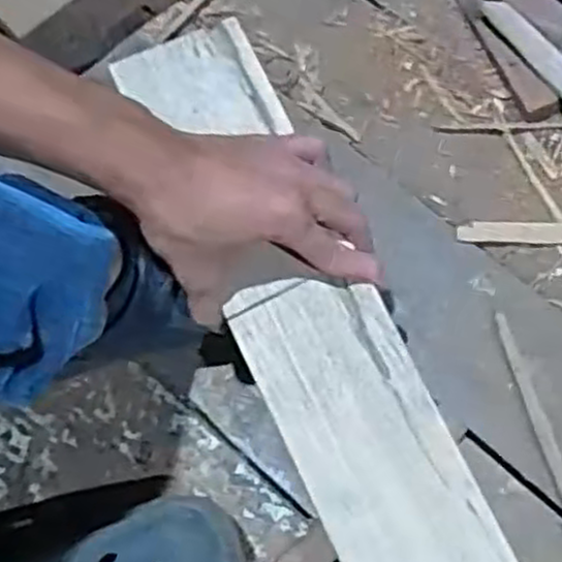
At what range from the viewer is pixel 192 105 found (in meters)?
0.49

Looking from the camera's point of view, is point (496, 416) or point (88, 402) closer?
point (496, 416)

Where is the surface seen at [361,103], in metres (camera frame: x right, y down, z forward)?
(0.062, -0.136, 0.582)

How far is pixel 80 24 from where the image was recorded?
61.2 centimetres

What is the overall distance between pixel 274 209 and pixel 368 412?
0.12 m

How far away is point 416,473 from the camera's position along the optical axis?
41.4 centimetres

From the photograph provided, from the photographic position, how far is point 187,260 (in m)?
0.42

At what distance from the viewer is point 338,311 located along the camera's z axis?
1.452ft

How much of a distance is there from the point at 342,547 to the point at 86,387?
223mm

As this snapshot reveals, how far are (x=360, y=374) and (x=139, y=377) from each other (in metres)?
0.18

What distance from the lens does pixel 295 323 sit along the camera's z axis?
17.50 inches

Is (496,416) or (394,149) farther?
(394,149)

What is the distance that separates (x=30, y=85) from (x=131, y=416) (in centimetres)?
23.8

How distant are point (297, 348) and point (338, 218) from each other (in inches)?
3.08

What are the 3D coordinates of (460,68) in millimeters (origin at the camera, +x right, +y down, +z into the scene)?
(139, -166, 574)

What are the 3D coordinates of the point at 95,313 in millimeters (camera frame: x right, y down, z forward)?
(-102, 18, 461)

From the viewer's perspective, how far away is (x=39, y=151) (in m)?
0.39

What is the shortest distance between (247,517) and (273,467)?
34 mm

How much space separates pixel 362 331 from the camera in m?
0.44

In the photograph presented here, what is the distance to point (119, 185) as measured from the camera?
399 millimetres
